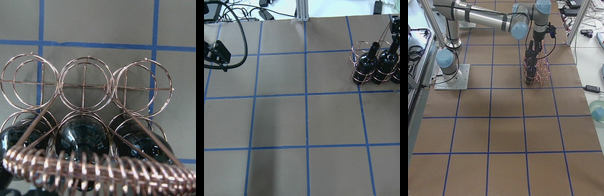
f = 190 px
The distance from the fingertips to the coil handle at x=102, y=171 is 4.7 cm.
